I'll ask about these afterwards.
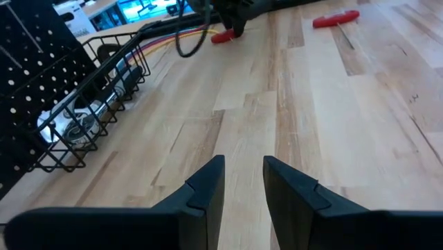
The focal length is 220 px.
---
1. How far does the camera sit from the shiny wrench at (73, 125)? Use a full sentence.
Judging by eye, the shiny wrench at (73, 125) is 30.8 cm from the camera.
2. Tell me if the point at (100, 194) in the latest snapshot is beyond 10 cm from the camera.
yes
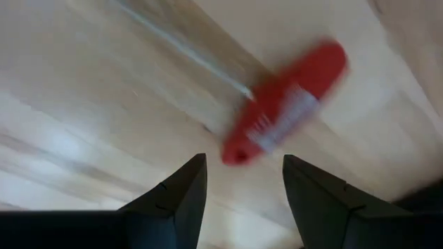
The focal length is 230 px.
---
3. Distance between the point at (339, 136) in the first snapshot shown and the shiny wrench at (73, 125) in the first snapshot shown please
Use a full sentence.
As the crow flies, the point at (339, 136) in the first snapshot shown to the shiny wrench at (73, 125) in the first snapshot shown is 33.6 cm.
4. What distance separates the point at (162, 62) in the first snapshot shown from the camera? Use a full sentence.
Measured from the camera, the point at (162, 62) in the first snapshot shown is 49.4 cm away.
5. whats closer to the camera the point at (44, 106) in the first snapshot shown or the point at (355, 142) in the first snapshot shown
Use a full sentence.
Of the point at (44, 106) in the first snapshot shown and the point at (355, 142) in the first snapshot shown, the one in front from the camera's view is the point at (355, 142) in the first snapshot shown.
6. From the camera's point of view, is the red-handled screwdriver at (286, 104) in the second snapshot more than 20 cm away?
no
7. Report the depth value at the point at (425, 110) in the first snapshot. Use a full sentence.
From the lens, the point at (425, 110) in the first snapshot is about 21.8 cm away.
